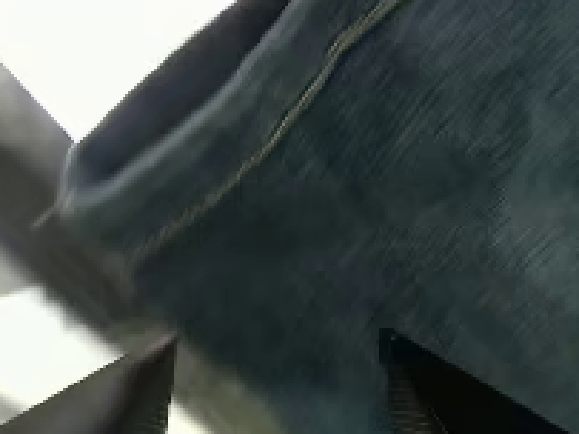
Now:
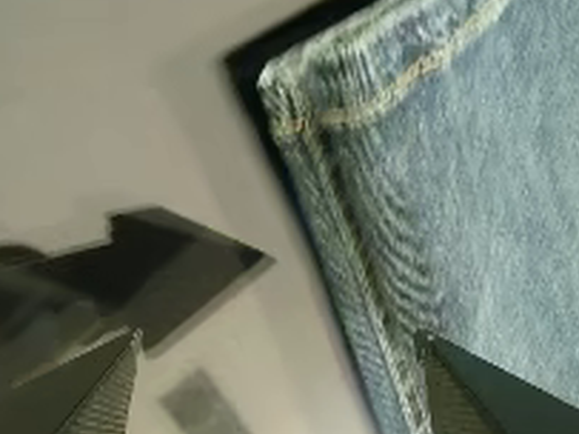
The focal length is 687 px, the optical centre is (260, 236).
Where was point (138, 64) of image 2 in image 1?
out of view
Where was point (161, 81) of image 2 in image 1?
out of view
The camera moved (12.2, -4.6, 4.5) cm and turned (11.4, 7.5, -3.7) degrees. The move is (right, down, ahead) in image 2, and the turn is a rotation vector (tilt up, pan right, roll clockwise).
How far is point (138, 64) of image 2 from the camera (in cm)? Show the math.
In image 1: out of view, so can't triangulate
Estimated depth ~ 17.3 cm
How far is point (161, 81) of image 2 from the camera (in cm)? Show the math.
In image 1: out of view, so can't triangulate
Estimated depth ~ 17.6 cm
